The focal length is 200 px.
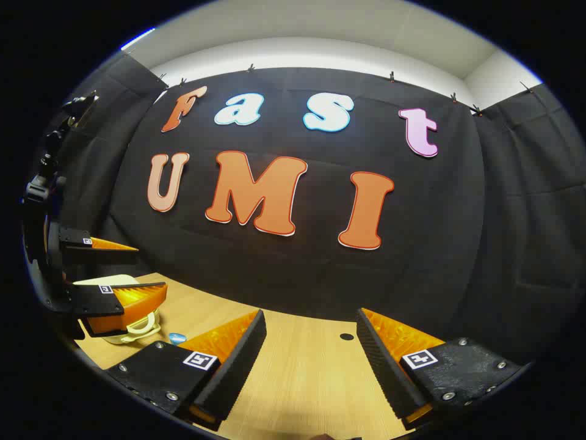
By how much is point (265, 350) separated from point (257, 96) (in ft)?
3.556

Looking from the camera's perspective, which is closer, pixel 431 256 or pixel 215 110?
pixel 431 256

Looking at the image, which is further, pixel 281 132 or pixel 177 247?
pixel 177 247

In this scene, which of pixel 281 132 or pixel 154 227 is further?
pixel 154 227

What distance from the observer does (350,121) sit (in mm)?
620

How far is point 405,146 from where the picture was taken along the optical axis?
1.914ft

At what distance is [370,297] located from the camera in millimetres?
650

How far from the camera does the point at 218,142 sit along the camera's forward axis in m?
0.705

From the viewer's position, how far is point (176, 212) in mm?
728

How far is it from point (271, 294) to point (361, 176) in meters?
0.596

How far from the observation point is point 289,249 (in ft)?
2.207

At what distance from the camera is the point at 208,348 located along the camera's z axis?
0.079 m

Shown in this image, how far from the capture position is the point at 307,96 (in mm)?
655

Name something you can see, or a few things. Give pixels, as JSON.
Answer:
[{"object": "cream suitcase", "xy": [142, 327]}]

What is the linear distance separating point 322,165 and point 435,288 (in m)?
0.695

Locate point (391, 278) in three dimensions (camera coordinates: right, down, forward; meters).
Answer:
(0.360, 0.246, 0.626)

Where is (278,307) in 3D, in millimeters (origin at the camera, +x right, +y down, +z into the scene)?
(-64, 394, 715)

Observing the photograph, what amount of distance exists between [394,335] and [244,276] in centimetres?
69.5
